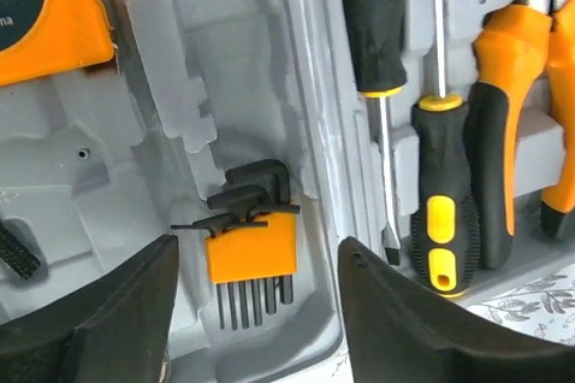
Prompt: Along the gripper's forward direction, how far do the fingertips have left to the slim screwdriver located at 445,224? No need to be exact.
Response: About 0.02 metres along the axis.

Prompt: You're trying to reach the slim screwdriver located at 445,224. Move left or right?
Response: My answer: right.

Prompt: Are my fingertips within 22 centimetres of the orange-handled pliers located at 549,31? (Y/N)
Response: Y

